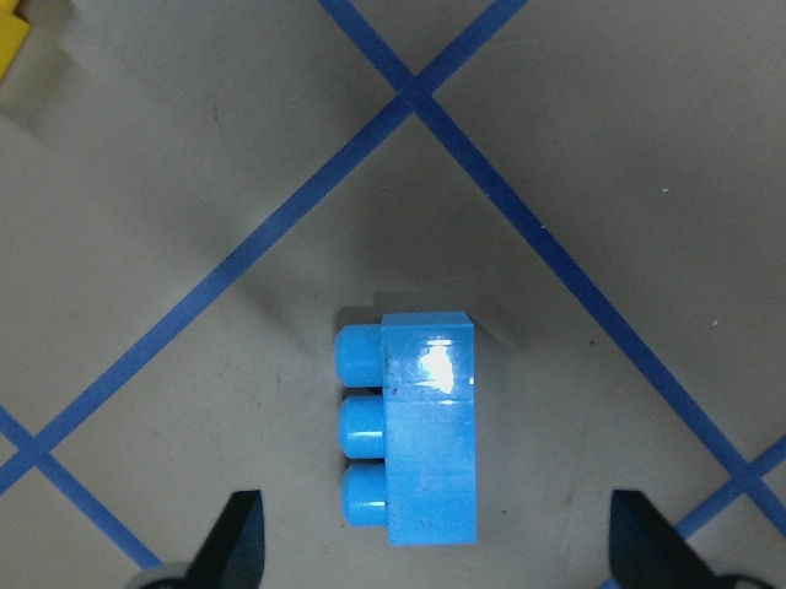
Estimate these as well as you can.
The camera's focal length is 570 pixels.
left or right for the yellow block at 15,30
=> Looks like left.
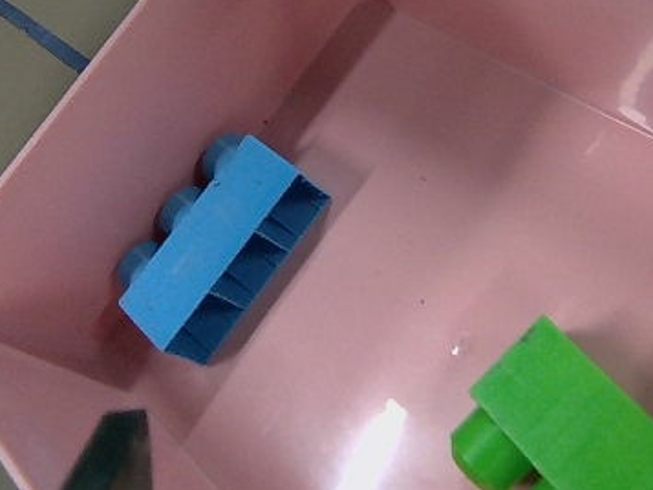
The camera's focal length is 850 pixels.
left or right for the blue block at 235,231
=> Looks like left.
